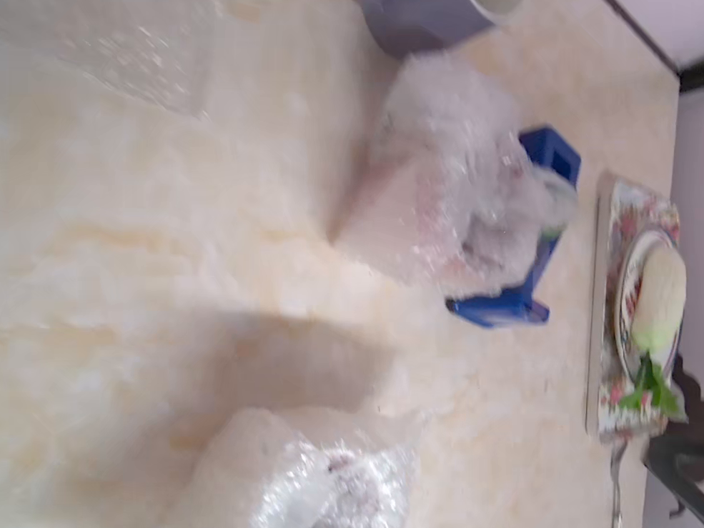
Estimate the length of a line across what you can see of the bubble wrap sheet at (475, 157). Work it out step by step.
Real span ~ 12.0 cm
Edge pixels: (430, 286), (500, 88)
Span in pixels = sqrt((500 - 430)**2 + (286 - 88)**2) = 210 px
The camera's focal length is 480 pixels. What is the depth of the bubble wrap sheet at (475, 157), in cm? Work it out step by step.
Distance from the camera = focal length * real span / span in pixels = 480 * 12.0 / 210 = 27.4 cm
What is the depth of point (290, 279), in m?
0.320
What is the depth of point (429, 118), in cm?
28.3
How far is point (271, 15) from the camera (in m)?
0.302
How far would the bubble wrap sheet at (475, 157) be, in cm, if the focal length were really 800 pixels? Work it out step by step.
Distance from the camera = focal length * real span / span in pixels = 800 * 12.0 / 210 = 45.7 cm
